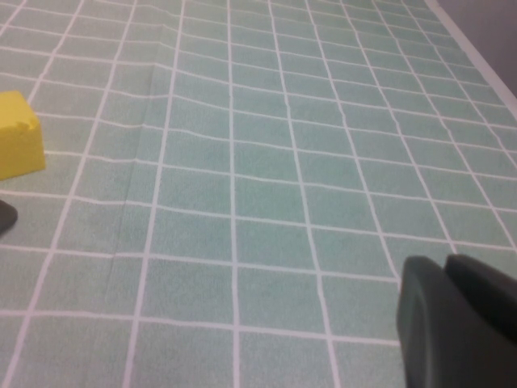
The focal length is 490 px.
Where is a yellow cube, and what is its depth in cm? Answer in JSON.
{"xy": [22, 157], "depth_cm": 30.4}
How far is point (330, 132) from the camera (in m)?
0.425
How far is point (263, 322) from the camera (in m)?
0.267
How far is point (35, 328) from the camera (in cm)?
23.8
